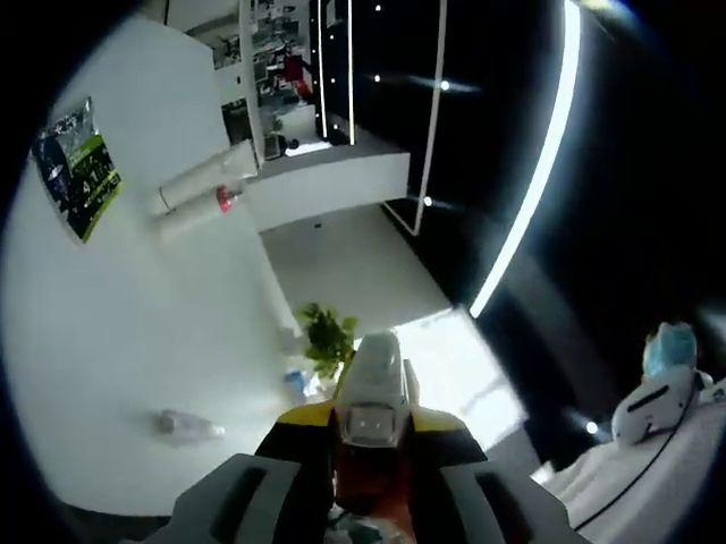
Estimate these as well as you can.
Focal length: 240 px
The scene depth at the spot at (385, 270) is 3.22 meters.
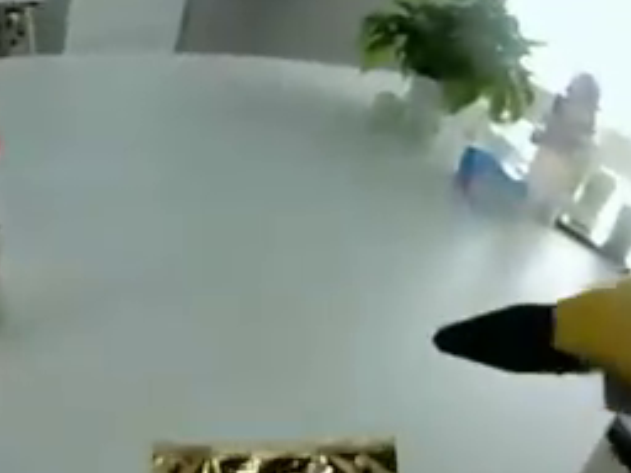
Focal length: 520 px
The scene depth at the spot at (383, 333) is 0.44 meters.
